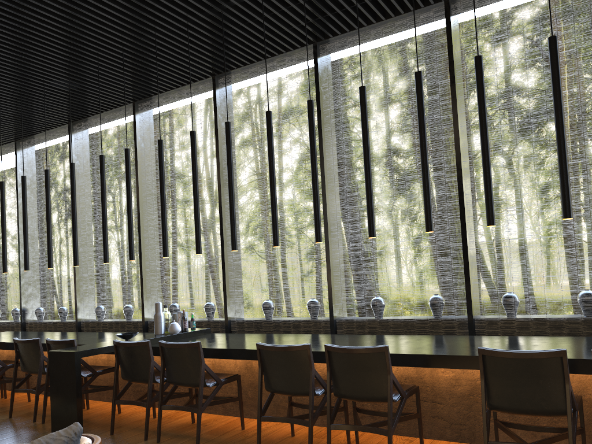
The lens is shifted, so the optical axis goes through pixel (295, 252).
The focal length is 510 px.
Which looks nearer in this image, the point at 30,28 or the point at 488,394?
the point at 488,394

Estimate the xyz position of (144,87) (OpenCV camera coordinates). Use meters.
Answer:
(-2.02, -2.21, 6.83)

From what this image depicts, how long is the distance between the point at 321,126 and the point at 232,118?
160cm

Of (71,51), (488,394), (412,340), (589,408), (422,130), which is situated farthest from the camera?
(71,51)

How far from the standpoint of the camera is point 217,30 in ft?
17.8

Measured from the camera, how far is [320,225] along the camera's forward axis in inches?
176

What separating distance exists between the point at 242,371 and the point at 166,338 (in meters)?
1.00

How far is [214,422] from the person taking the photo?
4724 mm

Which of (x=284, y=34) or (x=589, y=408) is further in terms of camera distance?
(x=284, y=34)

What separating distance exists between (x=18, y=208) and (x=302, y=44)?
5949 mm

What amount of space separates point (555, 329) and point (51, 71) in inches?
247

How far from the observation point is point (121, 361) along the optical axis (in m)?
4.61

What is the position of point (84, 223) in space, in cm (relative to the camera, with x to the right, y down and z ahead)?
(-332, -45, 803)

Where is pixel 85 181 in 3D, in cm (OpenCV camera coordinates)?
(-331, -111, 803)

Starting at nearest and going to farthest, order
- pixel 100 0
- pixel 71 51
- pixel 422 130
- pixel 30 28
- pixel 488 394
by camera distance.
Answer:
pixel 488 394 < pixel 422 130 < pixel 100 0 < pixel 30 28 < pixel 71 51

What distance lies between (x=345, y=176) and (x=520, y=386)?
3.31m

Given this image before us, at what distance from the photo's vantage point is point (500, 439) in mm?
3642

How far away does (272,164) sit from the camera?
15.4ft

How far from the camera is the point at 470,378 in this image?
3751mm

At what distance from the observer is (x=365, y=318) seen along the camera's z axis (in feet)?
18.2

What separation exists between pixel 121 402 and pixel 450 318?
320 centimetres

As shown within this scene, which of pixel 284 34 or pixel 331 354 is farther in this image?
pixel 284 34

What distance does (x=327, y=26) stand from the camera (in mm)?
5729
